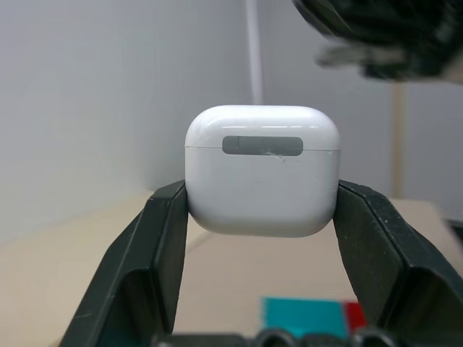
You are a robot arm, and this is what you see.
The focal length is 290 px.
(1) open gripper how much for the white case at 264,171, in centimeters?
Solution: 5 centimeters
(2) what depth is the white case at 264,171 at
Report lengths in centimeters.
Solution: 9 centimeters
